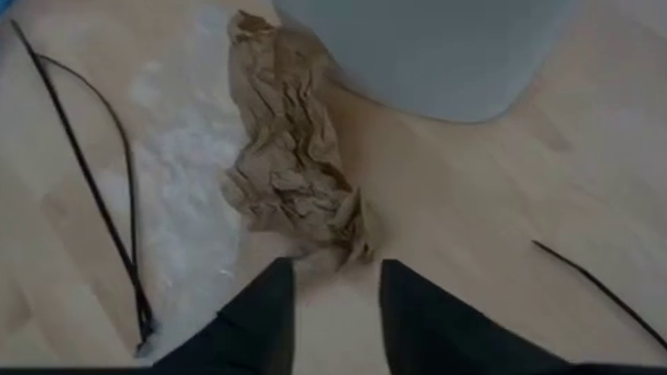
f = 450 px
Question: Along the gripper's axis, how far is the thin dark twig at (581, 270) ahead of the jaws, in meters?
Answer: 0.113m

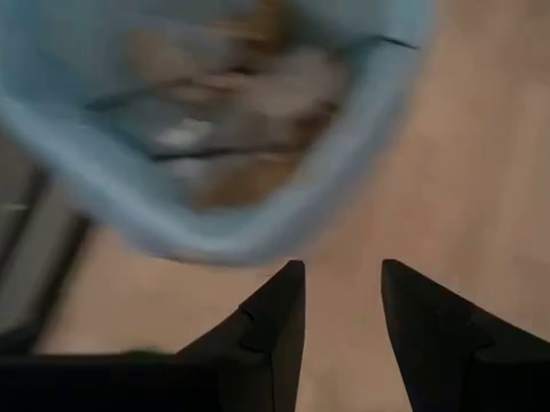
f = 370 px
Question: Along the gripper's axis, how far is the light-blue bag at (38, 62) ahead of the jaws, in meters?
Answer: 0.139m

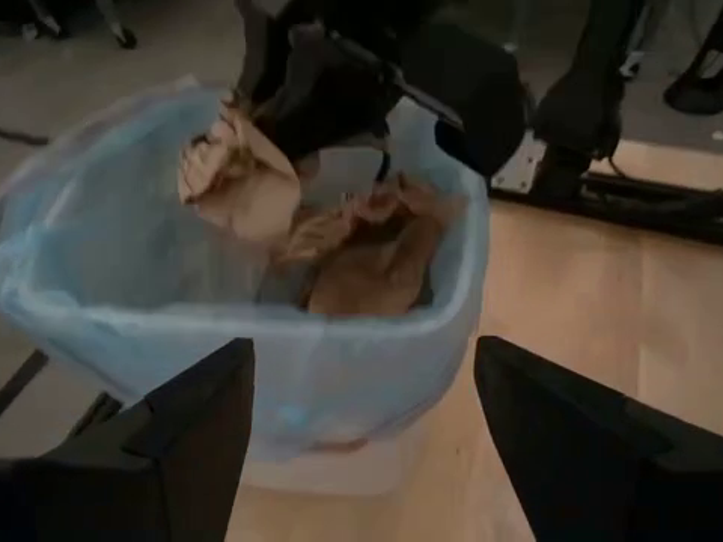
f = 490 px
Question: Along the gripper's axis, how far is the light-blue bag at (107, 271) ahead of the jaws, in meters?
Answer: 0.172m

